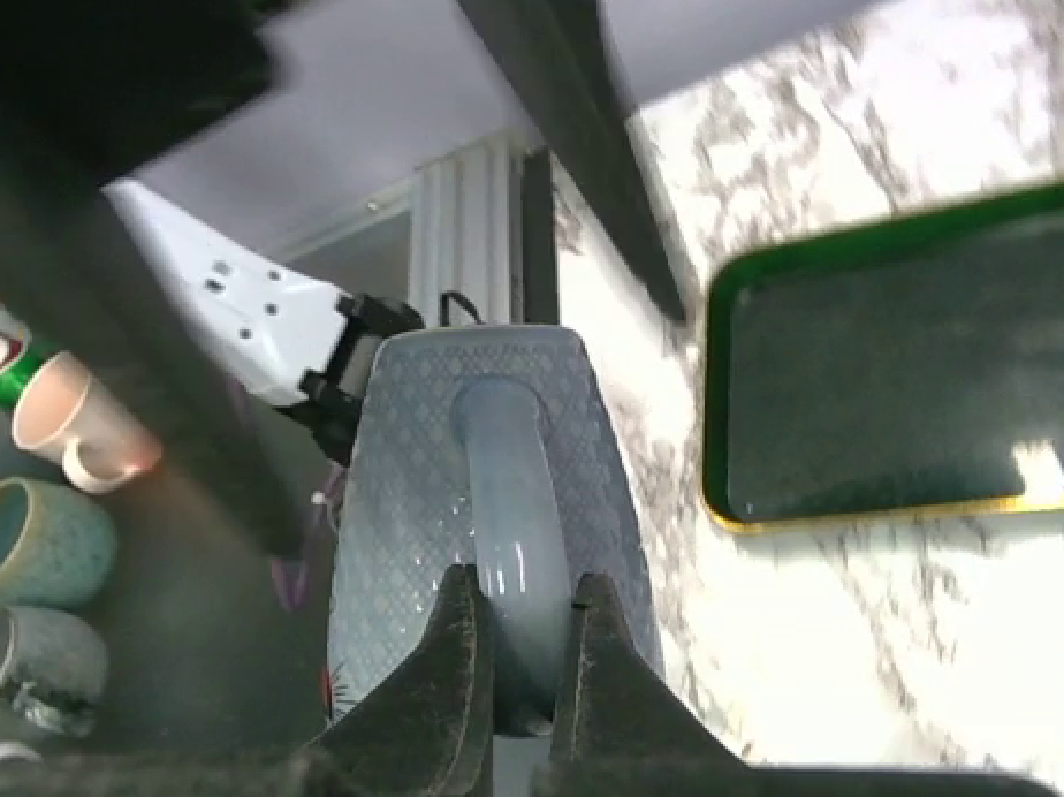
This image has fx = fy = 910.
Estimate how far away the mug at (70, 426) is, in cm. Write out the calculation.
Actual size ≈ 11.2 cm
Opposite edges: (28, 384), (126, 482)
Apparent size = √((126 - 28)² + (482 - 384)²) = 139 px
Distance from the camera = focal length · actual size / apparent size = 910 · 11.2 / 139 = 73.3 cm
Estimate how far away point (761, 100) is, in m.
0.620
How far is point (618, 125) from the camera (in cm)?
12.3
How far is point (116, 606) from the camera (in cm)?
71.1
